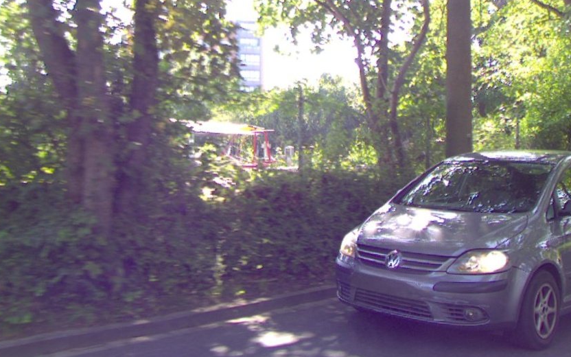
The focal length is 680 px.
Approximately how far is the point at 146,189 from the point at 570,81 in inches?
410

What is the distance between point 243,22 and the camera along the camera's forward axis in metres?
7.78

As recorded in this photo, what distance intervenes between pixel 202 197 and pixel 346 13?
188 inches

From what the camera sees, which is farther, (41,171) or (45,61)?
(41,171)

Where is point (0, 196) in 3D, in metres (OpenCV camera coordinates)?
(-2.69, 0.17, 6.17)

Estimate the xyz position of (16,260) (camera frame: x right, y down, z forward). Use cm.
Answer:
(-227, 67, 553)

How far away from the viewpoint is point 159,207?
681 cm

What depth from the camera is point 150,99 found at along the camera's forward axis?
664cm

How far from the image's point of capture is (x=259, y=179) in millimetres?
8368

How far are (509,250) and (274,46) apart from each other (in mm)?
8380

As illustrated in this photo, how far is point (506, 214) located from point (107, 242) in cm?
336

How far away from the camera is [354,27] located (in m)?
11.2

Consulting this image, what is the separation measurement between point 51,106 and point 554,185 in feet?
15.1

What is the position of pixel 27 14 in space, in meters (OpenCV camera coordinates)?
(-2.17, -1.33, 5.47)

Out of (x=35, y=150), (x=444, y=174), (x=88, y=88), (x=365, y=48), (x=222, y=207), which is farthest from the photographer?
(x=365, y=48)

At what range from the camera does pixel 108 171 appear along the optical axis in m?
6.78

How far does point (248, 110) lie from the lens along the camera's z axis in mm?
8410

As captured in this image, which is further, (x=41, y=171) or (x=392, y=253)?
(x=41, y=171)

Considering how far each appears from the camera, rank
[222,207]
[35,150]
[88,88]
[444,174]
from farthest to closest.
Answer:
[222,207]
[444,174]
[35,150]
[88,88]

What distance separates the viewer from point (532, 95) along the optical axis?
17.0 metres

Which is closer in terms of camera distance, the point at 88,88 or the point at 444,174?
the point at 88,88

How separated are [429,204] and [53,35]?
3744mm

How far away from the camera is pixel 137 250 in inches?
253
